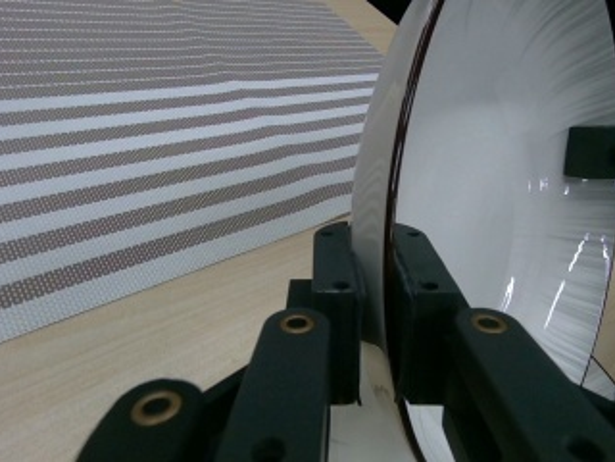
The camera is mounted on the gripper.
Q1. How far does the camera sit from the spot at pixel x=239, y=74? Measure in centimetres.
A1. approx. 35.5 cm

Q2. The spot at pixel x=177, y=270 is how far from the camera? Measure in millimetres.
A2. approx. 218 mm

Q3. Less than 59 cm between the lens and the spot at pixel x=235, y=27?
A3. yes

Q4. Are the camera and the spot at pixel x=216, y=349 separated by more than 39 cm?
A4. no

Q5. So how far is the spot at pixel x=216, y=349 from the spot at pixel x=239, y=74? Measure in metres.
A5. approx. 0.245 m

